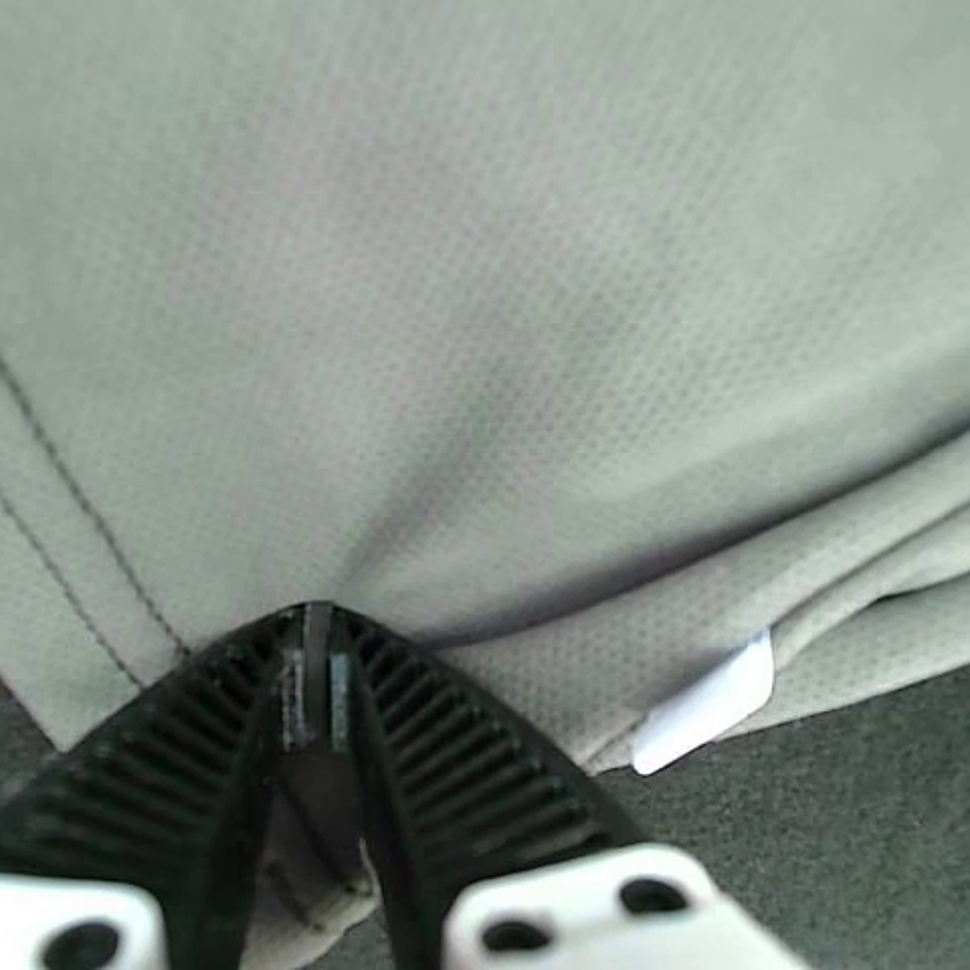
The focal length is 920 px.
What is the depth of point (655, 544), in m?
0.152
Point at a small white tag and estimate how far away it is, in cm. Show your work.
Pixel: (706, 708)
Edge pixels: (629, 763), (775, 658)
Apparent size = √((775 - 629)² + (763 - 658)²) = 180 px
Physical size ≈ 3.1 cm
Depth = focal length · physical size / apparent size = 920 · 3.1 / 180 = 15.8 cm
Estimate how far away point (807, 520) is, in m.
0.150
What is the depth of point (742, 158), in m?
0.127
